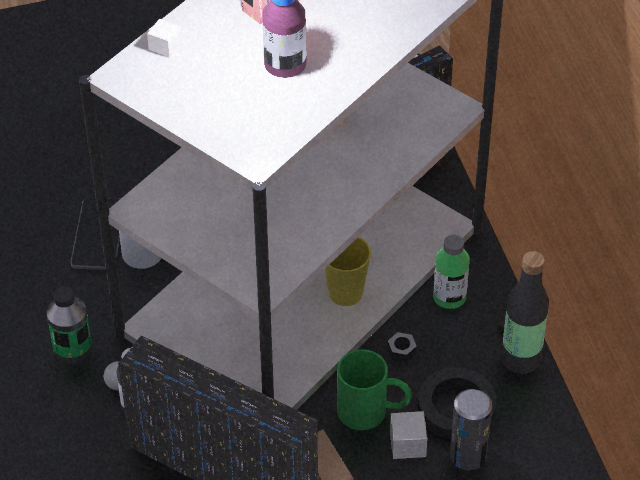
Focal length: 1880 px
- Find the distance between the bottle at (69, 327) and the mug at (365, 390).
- approximately 0.45 m
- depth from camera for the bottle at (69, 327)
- approximately 2.76 m
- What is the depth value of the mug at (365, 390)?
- approximately 2.67 m
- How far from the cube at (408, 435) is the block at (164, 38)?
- approximately 0.67 m
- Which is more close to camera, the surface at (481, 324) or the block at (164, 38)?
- the block at (164, 38)
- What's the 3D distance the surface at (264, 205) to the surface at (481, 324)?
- approximately 0.64 m
